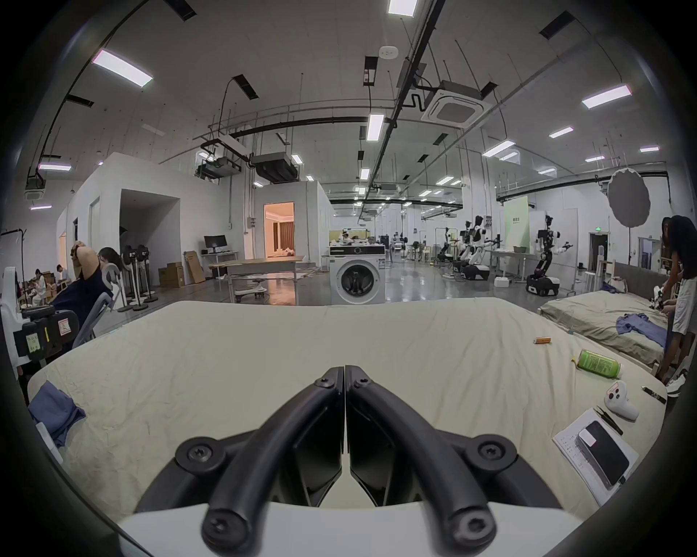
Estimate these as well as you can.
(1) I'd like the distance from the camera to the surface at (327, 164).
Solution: 8592 mm from the camera.
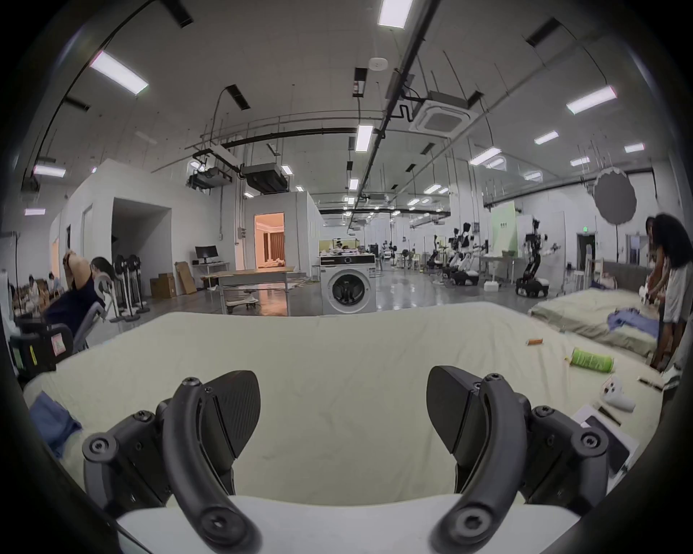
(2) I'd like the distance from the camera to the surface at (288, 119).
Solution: 4831 mm from the camera.
